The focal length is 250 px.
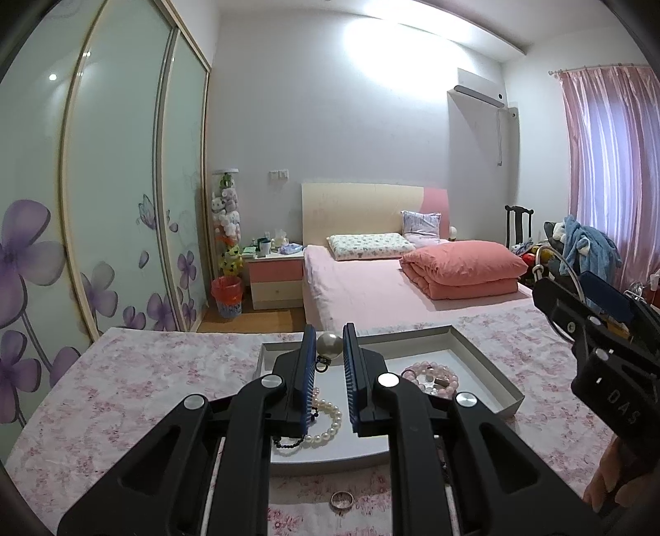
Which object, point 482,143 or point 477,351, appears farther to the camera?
point 482,143

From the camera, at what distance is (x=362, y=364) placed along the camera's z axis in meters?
0.09

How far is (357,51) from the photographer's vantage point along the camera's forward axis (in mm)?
1847

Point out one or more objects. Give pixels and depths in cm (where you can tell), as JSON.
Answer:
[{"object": "pink bead bracelet", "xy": [430, 374]}, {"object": "white pearl bracelet", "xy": [326, 424]}, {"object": "large pearl pendant", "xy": [328, 345], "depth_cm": 11.9}, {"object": "ring", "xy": [341, 500]}, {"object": "shallow white tray", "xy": [487, 363], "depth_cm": 30.7}, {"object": "pink floral cloth", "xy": [166, 372], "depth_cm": 32.0}]

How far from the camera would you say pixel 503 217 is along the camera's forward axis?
8.621ft

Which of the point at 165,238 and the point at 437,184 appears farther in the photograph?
the point at 437,184

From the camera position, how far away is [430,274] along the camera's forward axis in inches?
52.61

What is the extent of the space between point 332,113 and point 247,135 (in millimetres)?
796

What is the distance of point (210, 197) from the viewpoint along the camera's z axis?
6.580 ft

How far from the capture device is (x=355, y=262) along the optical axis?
6.121 feet

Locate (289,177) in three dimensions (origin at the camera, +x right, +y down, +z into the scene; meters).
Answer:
(-0.350, -0.804, 2.145)

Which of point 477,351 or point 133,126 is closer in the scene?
point 477,351

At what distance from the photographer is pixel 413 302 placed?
1.27m

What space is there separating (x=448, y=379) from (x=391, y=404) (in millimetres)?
300

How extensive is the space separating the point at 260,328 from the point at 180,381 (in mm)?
1567

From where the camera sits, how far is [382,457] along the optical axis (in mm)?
193

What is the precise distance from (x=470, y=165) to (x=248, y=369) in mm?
2957

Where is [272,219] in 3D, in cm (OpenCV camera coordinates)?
(-51.4, -43.3, 222.6)
